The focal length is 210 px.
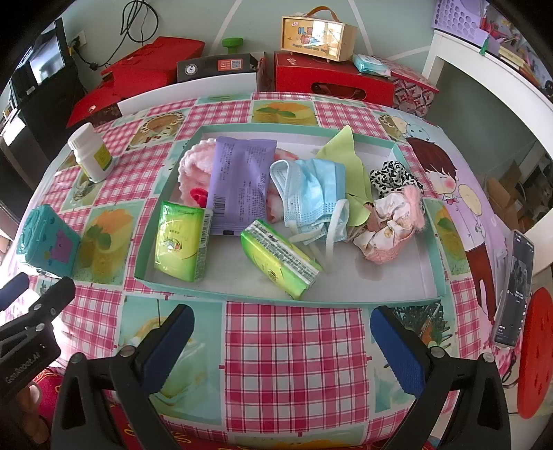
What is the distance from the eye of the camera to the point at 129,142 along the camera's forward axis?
1.003 feet

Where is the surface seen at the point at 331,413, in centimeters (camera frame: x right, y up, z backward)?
(4.3, -14.3, -13.3)

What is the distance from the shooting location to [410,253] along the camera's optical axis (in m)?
0.203

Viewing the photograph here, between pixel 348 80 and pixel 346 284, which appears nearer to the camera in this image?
pixel 346 284

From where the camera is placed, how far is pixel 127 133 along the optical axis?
0.320 metres

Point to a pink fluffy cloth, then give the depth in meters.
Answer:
[194,166], 0.208 meters

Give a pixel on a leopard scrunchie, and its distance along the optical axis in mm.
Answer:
(394, 177), 215 mm

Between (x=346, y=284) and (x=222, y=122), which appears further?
(x=222, y=122)

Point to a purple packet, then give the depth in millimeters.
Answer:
[242, 183], 194 millimeters

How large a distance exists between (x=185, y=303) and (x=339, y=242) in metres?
0.160

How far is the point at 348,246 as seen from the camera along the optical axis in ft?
0.676

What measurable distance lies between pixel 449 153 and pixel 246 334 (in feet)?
1.567

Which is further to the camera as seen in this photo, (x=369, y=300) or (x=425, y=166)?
(x=425, y=166)

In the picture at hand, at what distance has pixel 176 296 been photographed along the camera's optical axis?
0.594 ft

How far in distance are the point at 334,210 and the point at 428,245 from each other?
12.6 centimetres

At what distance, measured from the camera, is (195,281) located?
0.172 metres

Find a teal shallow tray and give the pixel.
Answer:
(287,300)

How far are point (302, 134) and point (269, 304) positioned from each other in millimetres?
231

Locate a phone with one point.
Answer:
(515, 291)

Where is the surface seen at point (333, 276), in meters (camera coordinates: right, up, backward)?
(0.049, -0.030, -0.191)

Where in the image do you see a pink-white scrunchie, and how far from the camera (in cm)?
[391,225], 16.6 cm

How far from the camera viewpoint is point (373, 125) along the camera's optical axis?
1.078 feet

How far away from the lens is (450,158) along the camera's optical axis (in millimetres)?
294
